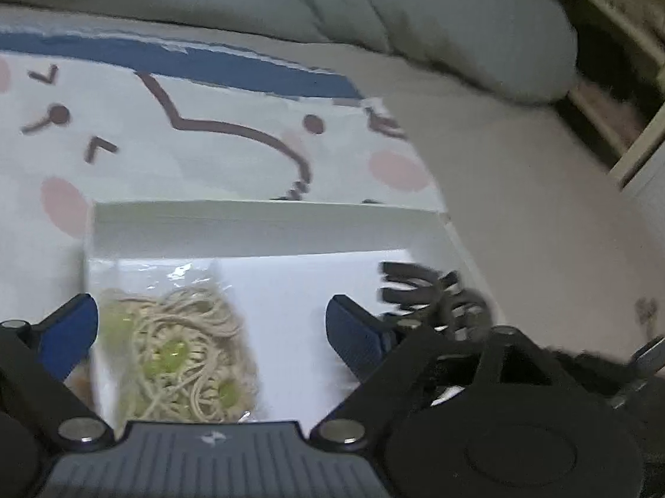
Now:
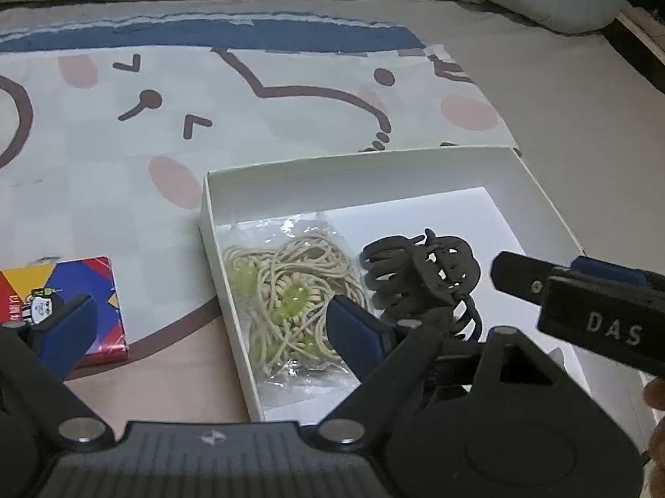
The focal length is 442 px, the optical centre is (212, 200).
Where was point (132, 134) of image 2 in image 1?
[32, 149]
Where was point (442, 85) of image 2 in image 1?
[374, 139]
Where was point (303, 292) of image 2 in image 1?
[184, 348]
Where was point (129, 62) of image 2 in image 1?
[45, 72]
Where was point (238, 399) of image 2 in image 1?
hidden
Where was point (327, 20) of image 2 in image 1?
[265, 59]
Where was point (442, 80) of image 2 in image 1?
[375, 134]
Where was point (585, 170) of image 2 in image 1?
[515, 241]
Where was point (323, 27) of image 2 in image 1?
[259, 65]
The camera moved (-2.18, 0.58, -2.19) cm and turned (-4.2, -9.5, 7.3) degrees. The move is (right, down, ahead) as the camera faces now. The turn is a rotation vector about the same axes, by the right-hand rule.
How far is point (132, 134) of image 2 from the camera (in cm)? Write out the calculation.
Match in image 1: (32, 149)
Lens distortion: too large to triangulate
Estimated depth ≈ 32.7 cm
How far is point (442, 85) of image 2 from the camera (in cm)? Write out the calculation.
Match in image 1: (374, 139)
Lens distortion: too large to triangulate
Estimated depth ≈ 41.4 cm
